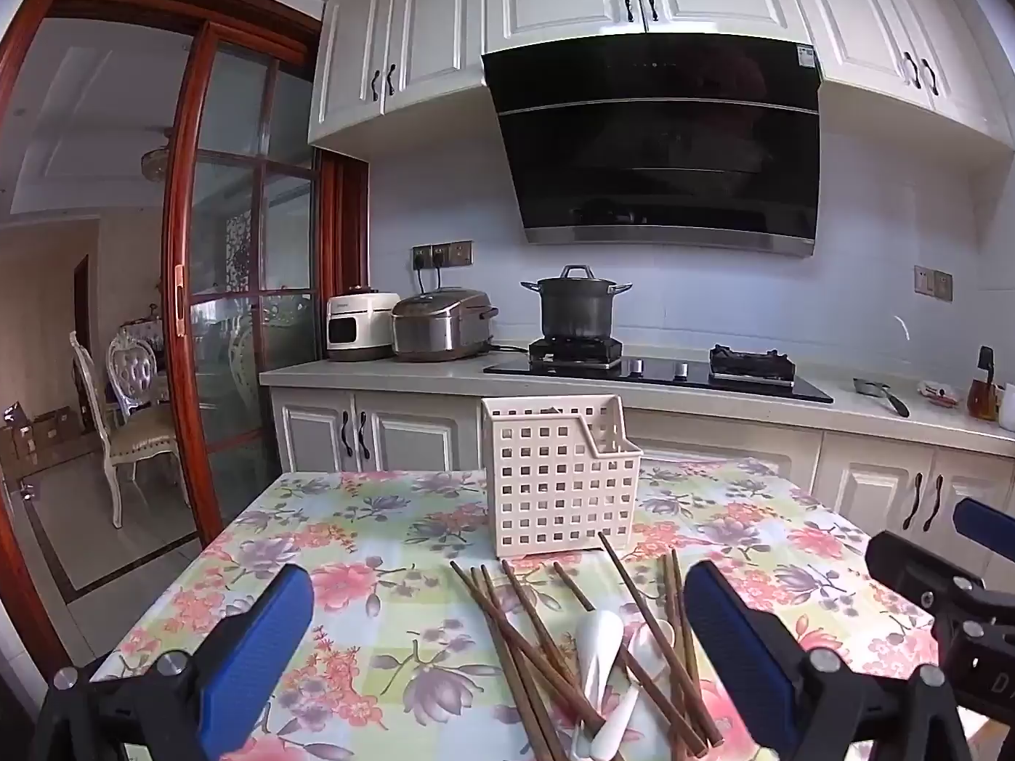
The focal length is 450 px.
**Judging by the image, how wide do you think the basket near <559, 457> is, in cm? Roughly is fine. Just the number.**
15

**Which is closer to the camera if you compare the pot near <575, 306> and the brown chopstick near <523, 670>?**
brown chopstick

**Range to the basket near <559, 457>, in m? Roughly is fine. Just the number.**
0.41

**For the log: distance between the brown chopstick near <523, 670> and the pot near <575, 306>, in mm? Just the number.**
950

